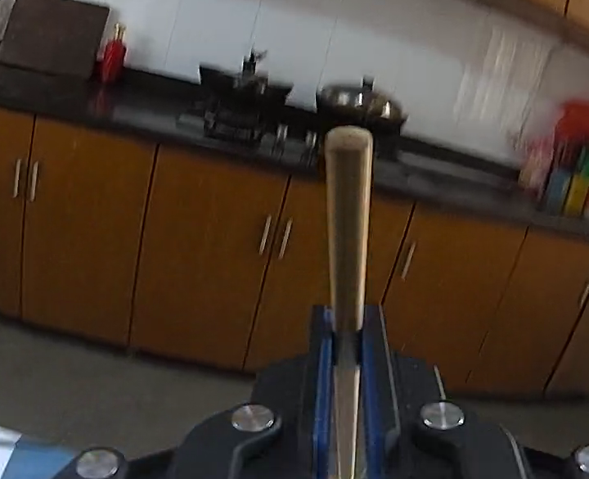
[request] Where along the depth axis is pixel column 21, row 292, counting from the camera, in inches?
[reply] I'd say 57.8 in.
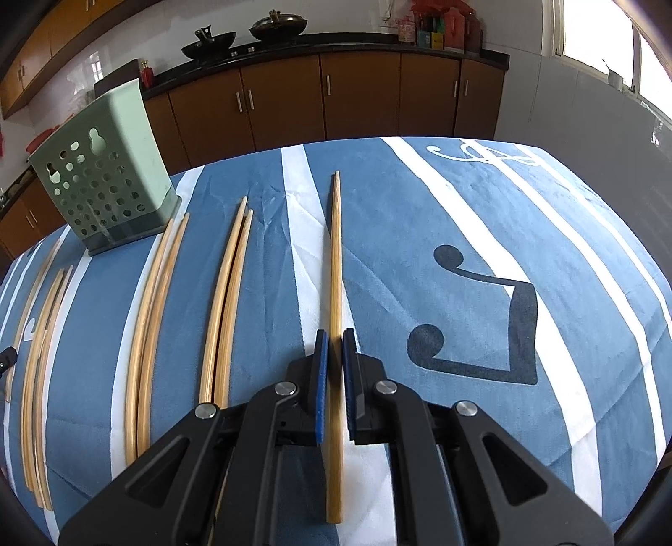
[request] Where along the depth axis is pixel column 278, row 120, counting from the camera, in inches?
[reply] I'd say 44.7 in.
